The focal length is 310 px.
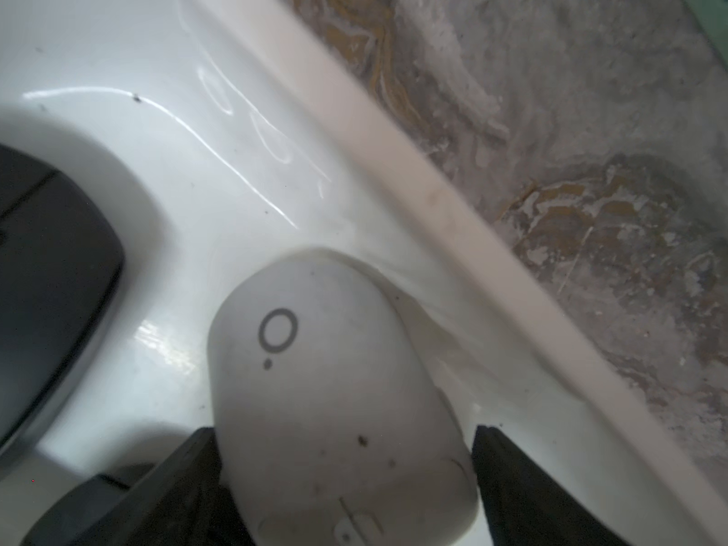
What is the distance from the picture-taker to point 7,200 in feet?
0.199

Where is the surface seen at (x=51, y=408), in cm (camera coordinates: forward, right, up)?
(7.6, -8.1, -3.3)

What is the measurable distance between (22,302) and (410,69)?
0.383ft

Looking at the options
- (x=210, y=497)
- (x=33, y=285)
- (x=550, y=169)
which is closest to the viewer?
(x=33, y=285)

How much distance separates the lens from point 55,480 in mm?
96

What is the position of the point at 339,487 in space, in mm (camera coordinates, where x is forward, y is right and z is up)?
(73, -6, -47)

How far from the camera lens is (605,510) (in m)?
0.148

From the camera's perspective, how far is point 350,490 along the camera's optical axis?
0.073 metres

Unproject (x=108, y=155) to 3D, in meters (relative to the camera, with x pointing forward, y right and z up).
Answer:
(0.081, -0.072, 0.031)

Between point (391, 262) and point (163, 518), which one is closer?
point (163, 518)

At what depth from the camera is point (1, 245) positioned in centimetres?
6.1

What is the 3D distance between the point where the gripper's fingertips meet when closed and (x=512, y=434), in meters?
0.075

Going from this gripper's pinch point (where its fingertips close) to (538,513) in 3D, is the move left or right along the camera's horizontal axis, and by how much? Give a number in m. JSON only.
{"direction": "right", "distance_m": 0.042}

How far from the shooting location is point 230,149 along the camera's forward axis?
88 mm

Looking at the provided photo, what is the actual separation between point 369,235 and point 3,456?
108 millimetres

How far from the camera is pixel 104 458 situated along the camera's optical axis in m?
0.099

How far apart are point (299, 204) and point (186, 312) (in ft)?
0.159

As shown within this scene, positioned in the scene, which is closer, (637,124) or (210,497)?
(210,497)

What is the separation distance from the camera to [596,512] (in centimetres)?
14.7

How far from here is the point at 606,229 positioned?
120 mm

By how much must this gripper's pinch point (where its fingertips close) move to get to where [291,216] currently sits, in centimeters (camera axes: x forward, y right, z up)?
(0.0, -1.9, 6.6)

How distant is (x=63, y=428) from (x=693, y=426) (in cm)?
25.3

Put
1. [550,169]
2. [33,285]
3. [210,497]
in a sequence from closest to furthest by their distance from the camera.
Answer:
1. [33,285]
2. [210,497]
3. [550,169]

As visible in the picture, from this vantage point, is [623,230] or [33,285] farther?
[623,230]

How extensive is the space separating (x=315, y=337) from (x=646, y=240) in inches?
5.22

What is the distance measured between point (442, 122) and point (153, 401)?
0.424ft

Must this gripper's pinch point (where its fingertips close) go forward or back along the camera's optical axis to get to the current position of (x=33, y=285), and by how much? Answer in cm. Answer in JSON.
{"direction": "back", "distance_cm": 3.2}
